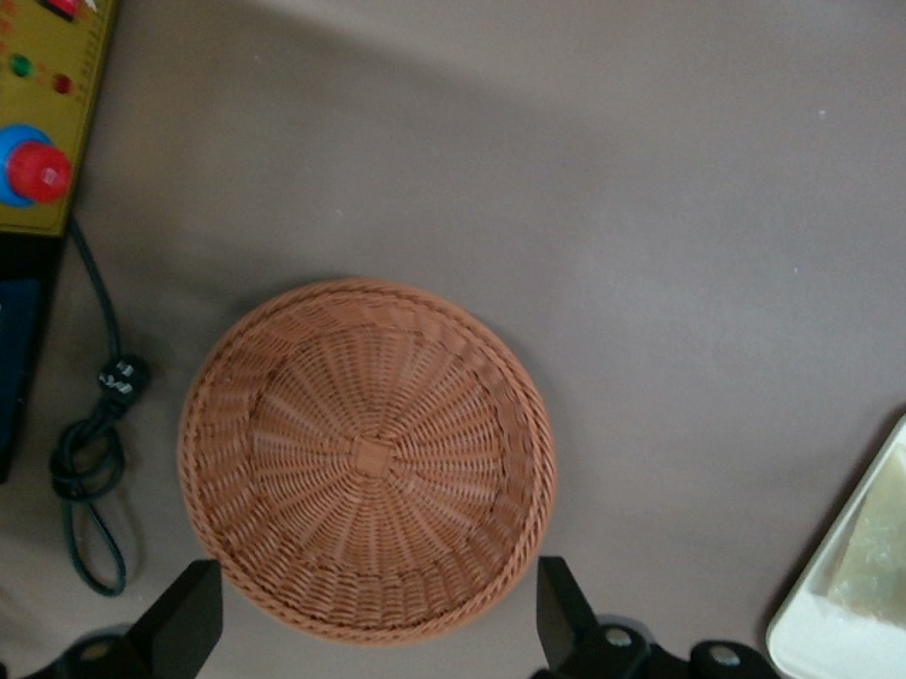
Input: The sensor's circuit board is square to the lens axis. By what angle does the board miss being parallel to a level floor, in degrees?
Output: 7
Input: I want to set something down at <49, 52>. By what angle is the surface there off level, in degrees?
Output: 88
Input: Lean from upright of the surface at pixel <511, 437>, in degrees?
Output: 35
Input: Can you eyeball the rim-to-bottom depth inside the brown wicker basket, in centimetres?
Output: 3.9
